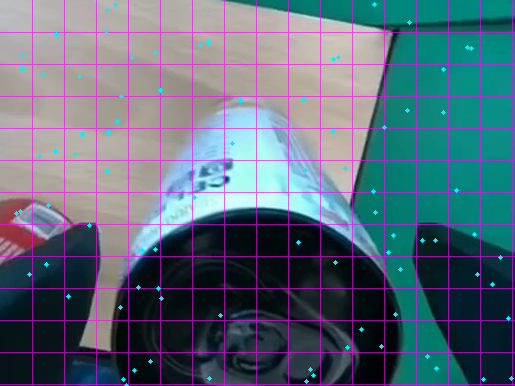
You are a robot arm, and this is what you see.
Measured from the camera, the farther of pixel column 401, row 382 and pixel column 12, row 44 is pixel column 401, row 382.
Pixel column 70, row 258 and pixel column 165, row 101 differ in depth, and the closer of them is pixel column 70, row 258.
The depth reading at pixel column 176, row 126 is 22.1 cm.
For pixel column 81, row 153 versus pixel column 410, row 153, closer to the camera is pixel column 81, row 153.
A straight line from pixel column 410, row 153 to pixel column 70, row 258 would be 23.1 cm long.
